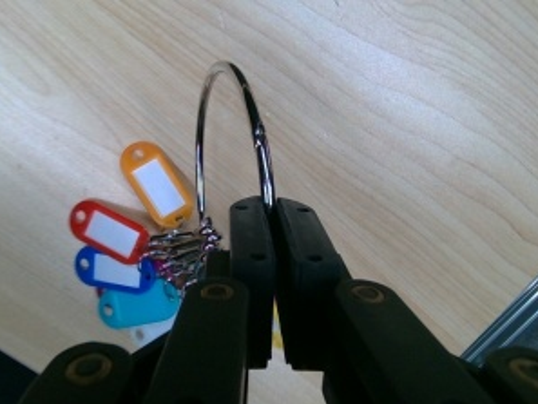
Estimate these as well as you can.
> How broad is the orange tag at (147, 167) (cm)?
2.3 centimeters.
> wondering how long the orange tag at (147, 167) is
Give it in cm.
4.6 centimeters.
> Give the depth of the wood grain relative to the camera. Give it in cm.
20.6 centimeters.
